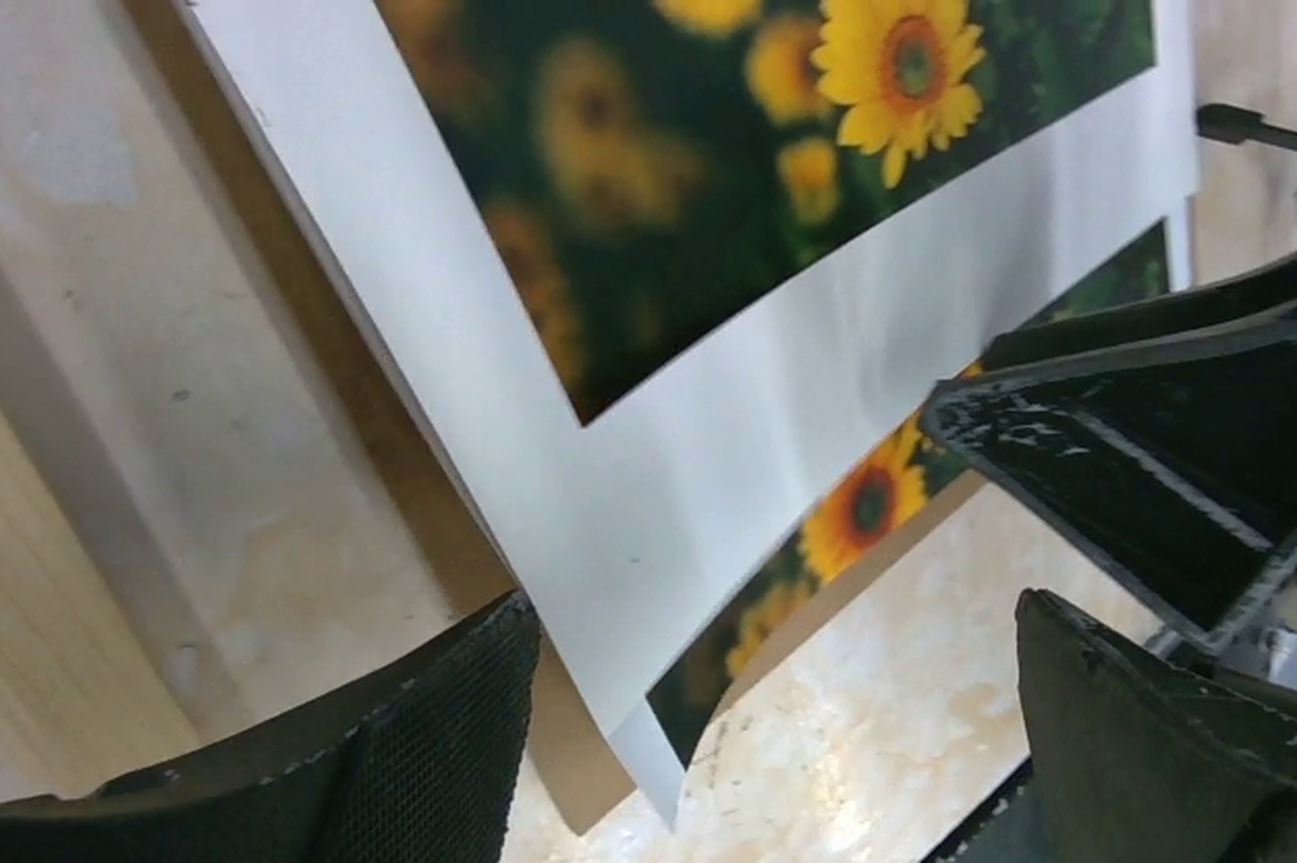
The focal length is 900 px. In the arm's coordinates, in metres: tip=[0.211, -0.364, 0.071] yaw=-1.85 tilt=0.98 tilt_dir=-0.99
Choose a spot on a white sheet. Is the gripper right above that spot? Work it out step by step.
White sheet: pixel (638, 507)
Going straight down, the gripper lands at: (606, 557)
Offset right in the picture ~ 0.008 m
Offset up in the picture ~ 0.009 m
Picture right, in the arm's axes = (cos(yaw), sin(yaw)) = (cos(-1.85), sin(-1.85)) = (-0.276, -0.961)
Picture up, in the arm's axes = (-sin(yaw), cos(yaw)) = (0.961, -0.276)
Move = offset right * picture right + offset up * picture up = 0.008 * (-0.276, -0.961) + 0.009 * (0.961, -0.276) = (0.006, -0.010) m
Goal = tip + move = (0.211, -0.364) + (0.006, -0.010) = (0.217, -0.374) m
Length of the move = sqrt(0.006**2 + (-0.010)**2) = 0.012 m
Lined up (within 0.02 m)? 0.012 < 0.02, so yes
